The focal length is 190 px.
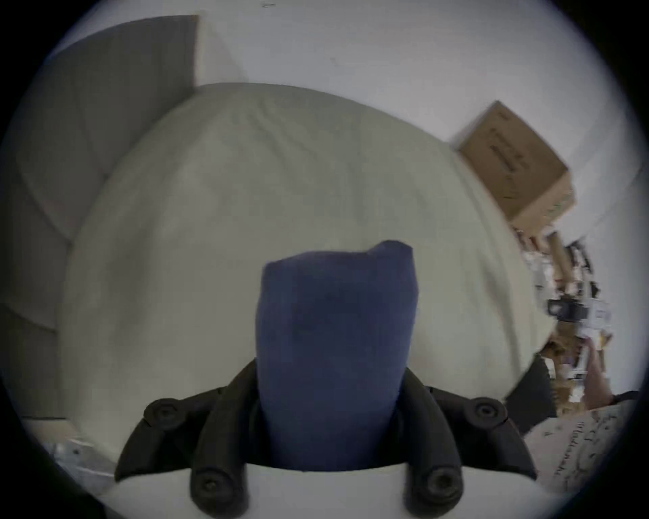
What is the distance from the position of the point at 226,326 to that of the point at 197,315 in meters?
0.04

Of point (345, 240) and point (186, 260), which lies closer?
point (186, 260)

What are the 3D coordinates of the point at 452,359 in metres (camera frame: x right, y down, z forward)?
(0.209, 0.162, 0.241)

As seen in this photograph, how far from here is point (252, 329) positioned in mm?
195

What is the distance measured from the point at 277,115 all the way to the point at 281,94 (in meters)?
0.23

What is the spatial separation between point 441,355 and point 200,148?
0.58 metres

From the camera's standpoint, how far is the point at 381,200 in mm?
355

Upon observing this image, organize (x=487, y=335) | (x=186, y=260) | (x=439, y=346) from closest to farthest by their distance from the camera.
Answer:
(x=186, y=260), (x=439, y=346), (x=487, y=335)

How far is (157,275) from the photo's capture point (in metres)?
0.18

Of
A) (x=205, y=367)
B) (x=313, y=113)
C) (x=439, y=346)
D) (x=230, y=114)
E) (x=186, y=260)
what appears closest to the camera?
(x=205, y=367)

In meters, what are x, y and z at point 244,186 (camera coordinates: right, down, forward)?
(-0.130, -0.120, 0.279)

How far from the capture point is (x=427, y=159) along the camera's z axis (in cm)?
57.2

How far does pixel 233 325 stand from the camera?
19.2cm

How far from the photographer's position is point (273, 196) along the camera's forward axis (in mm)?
286

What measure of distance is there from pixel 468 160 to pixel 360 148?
1.02 meters

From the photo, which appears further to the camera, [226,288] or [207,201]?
[207,201]

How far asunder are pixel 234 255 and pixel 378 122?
0.73 meters

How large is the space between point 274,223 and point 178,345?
20.3cm

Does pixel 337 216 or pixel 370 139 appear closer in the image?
pixel 337 216

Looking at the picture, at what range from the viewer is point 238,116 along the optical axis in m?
0.38

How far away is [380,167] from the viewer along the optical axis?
418 mm

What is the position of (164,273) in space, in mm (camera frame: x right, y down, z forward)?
(-204, 16, 189)

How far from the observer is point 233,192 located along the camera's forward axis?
269mm
